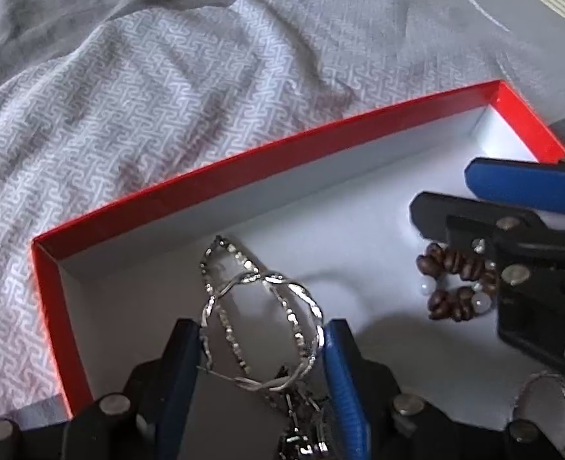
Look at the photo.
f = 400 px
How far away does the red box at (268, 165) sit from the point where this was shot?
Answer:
131 mm
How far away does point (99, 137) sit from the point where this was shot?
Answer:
160 mm
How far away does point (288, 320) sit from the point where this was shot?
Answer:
134 mm
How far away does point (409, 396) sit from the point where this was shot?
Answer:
81 mm
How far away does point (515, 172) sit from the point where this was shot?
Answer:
139 mm
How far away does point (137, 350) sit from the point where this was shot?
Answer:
122 mm
